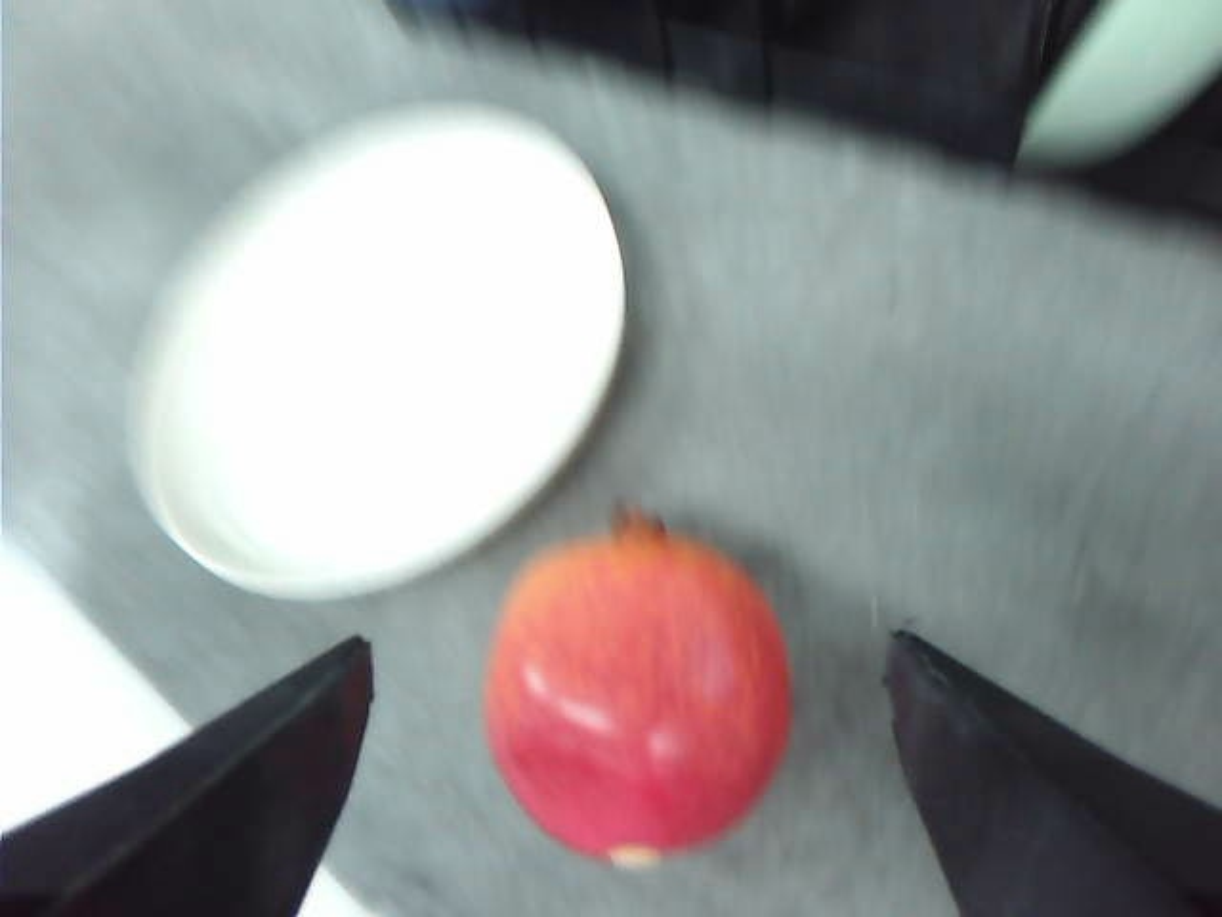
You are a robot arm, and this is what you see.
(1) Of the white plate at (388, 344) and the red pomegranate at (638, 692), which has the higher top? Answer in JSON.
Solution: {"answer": "red pomegranate"}
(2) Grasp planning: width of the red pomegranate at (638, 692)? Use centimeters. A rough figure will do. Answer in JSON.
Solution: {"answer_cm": 8}
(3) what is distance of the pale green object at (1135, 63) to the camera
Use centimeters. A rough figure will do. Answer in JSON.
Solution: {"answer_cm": 19}
